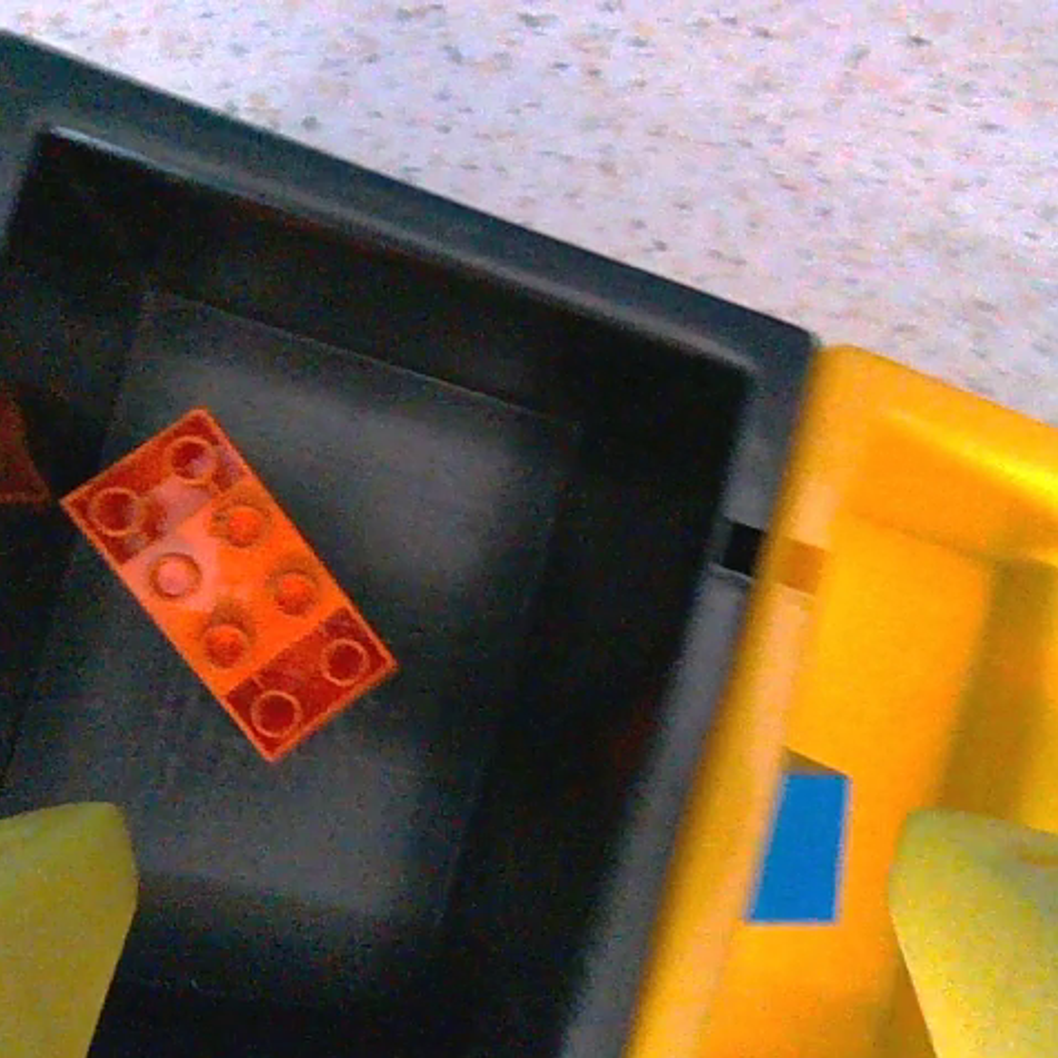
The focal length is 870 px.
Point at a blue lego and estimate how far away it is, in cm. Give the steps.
Position in the image: (800, 847)
Opposite edges: (791, 924), (824, 769)
Size in pixels = sqrt((824 - 791)^2 + (924 - 769)^2) = 158 px
True size: about 3.3 cm
Distance = focal length * true size / size in pixels = 870 * 3.3 / 158 = 18.2 cm
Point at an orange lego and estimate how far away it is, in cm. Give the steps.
Position in the image: (230, 584)
Opposite edges: (131, 453), (330, 713)
Size in pixels = sqrt((330 - 131)^2 + (713 - 453)^2) = 327 px
True size: about 6.2 cm
Distance = focal length * true size / size in pixels = 870 * 6.2 / 327 = 16.5 cm
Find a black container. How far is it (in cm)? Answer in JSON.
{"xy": [341, 206], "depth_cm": 11.4}
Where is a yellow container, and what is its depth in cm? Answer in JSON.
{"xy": [1032, 580], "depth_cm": 21.4}
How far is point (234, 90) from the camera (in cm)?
18.5
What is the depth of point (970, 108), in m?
0.225
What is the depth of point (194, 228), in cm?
12.9
